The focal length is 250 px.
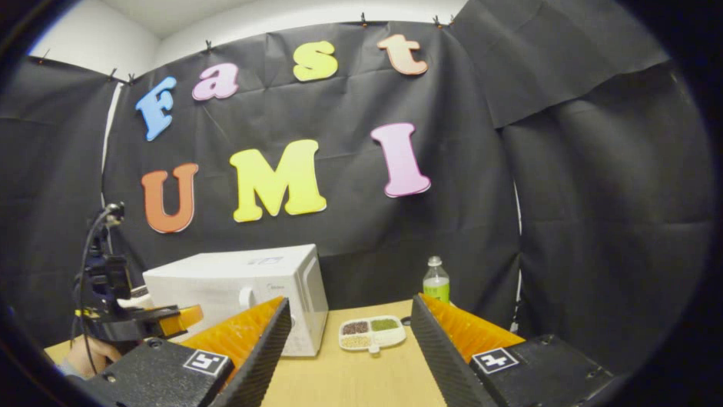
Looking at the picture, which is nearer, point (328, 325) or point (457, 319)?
point (457, 319)

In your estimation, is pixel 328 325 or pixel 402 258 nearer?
pixel 328 325

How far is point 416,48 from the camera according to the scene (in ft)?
3.00

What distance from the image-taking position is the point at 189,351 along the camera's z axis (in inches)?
2.32

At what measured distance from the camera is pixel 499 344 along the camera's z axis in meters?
0.08

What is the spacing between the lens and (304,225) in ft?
2.79

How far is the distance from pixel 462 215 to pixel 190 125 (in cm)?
120.9

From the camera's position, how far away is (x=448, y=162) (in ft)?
2.96

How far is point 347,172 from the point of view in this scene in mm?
870

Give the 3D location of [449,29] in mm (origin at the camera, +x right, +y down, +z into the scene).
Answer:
(500, -1049, 934)

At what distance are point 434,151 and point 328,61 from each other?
626 millimetres

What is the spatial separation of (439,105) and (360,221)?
61.7 cm

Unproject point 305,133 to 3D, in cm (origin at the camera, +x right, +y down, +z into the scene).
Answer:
(-21.0, -30.3, 88.5)

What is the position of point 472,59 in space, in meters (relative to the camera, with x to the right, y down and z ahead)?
(0.543, -0.759, 0.879)

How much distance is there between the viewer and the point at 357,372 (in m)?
0.39

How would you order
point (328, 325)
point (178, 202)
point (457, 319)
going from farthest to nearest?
1. point (178, 202)
2. point (328, 325)
3. point (457, 319)

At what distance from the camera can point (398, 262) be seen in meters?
0.86

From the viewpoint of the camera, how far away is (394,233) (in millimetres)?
862

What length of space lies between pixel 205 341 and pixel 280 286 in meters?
0.38

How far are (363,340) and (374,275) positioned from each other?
35.2 centimetres

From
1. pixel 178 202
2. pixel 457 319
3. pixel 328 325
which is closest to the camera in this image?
pixel 457 319

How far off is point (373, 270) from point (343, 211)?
26.2 centimetres
